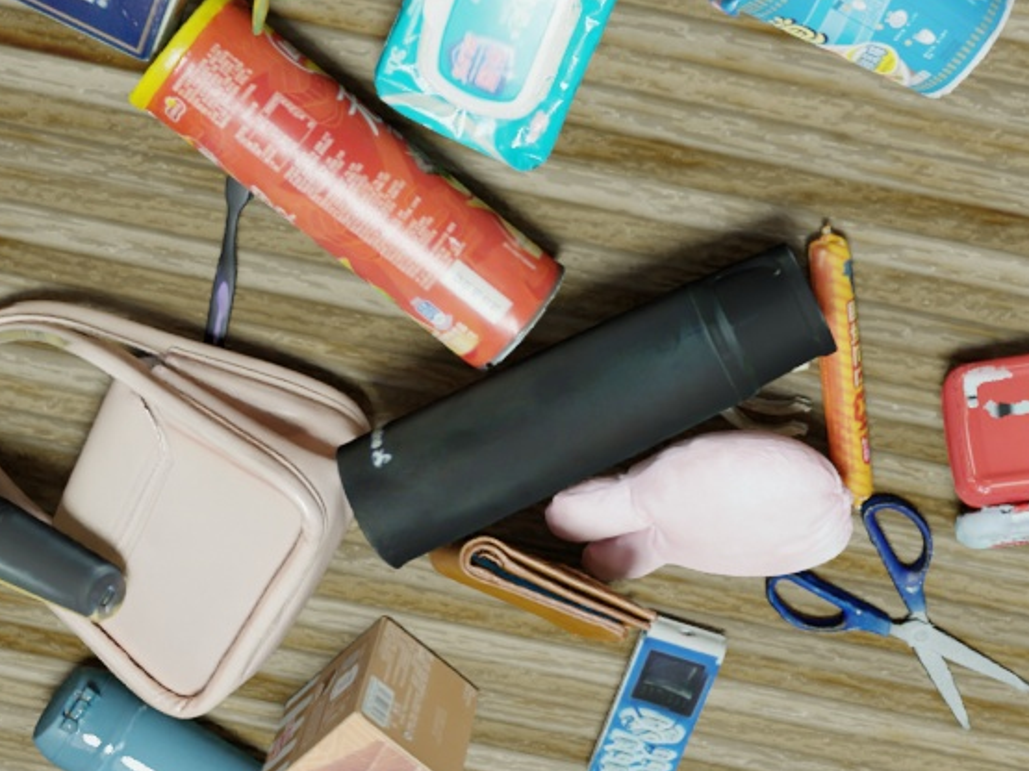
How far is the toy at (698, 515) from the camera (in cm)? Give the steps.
Edges: (544, 509), (854, 502)
Real span across the line of sight ≈ 16.3 cm
Apparent span = sqrt((854 - 544)^2 + (509 - 502)^2) = 310 px
Focal length ≈ 1700 px
Depth = focal length * real span / apparent span = 1700 * 16.3 / 310 = 89.4 cm
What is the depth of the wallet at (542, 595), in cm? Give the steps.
Edges: (450, 545), (643, 631)
Real span across the line of sight ≈ 11.1 cm
Apparent span = sqrt((643 - 450)^2 + (631 - 545)^2) = 211 px
Depth = focal length * real span / apparent span = 1700 * 11.1 / 211 = 89.4 cm
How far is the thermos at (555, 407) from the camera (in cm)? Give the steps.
Edges: (353, 514), (816, 300)
Real span across the line of sight ≈ 25.2 cm
Apparent span = sqrt((816 - 353)^2 + (514 - 300)^2) = 510 px
Depth = focal length * real span / apparent span = 1700 * 25.2 / 510 = 84.0 cm
